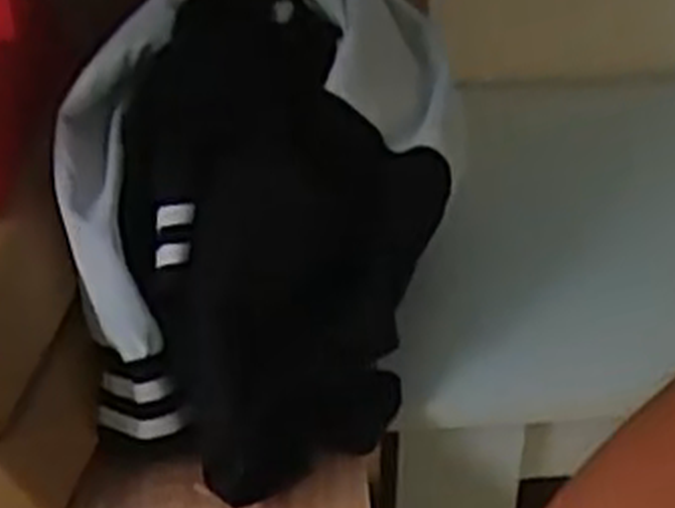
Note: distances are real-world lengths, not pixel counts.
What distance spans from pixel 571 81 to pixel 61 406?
55.2 centimetres

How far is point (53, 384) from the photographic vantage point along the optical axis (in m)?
0.65

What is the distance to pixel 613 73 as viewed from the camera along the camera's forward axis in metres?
1.04

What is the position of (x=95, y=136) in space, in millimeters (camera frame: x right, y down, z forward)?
(-130, -62, 656)

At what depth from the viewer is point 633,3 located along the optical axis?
3.252 feet

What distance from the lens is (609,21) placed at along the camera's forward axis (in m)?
1.00

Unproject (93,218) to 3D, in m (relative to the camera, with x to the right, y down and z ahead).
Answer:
(-0.126, -0.018, 0.628)

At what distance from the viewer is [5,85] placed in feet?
2.09

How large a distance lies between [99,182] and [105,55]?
0.07m

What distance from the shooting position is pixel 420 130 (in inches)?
28.46

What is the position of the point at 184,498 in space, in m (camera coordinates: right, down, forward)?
(-0.082, 0.132, 0.641)

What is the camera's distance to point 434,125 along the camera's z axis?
2.387ft

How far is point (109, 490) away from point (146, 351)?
81mm

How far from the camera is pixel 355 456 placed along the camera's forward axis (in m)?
0.68

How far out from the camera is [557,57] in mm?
992
